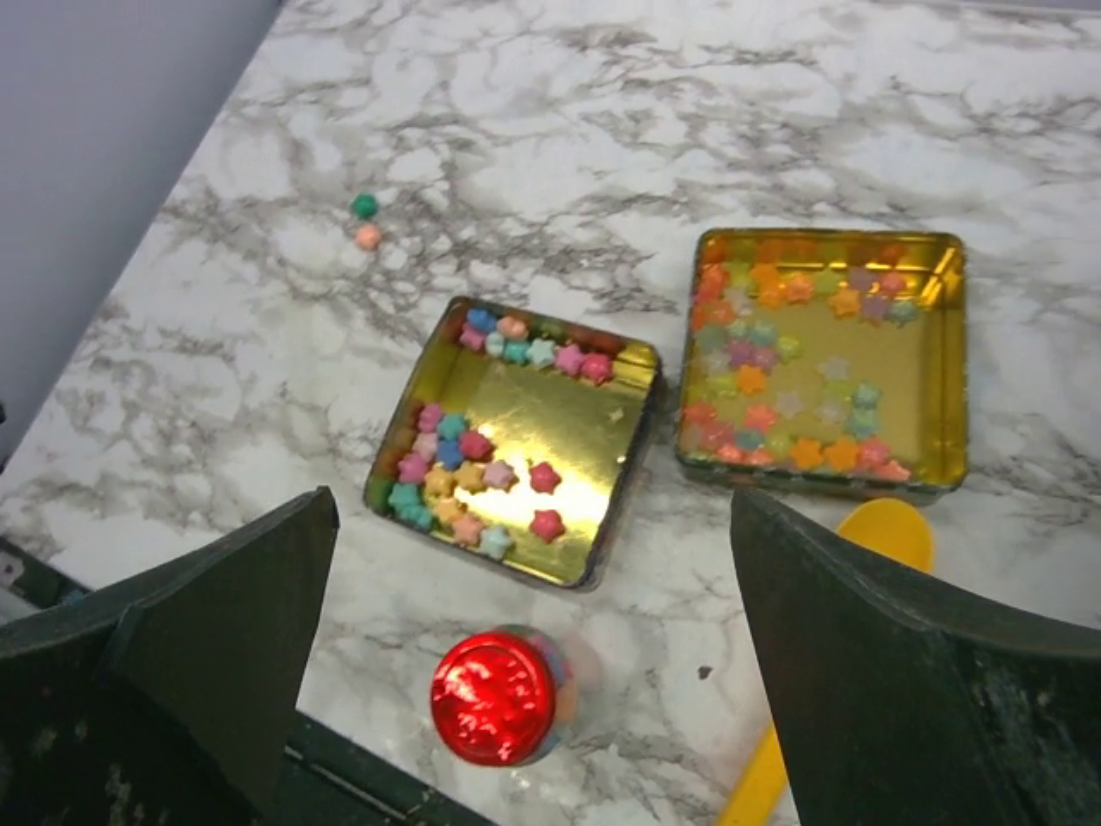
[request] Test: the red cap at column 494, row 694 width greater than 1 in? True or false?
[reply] True.
